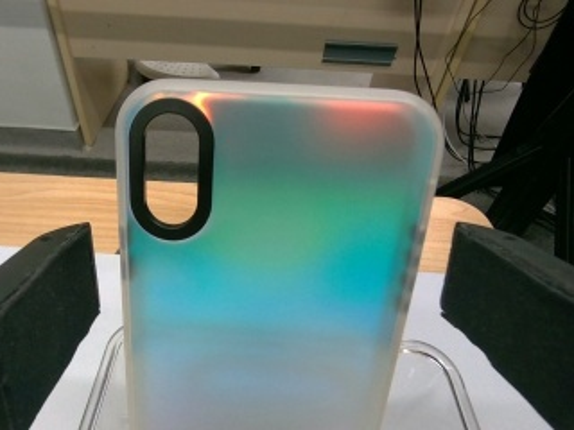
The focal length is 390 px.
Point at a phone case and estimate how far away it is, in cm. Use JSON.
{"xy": [278, 269], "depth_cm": 9.9}
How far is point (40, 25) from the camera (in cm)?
113.0
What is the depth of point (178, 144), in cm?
148.3
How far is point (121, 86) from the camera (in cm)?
171.9
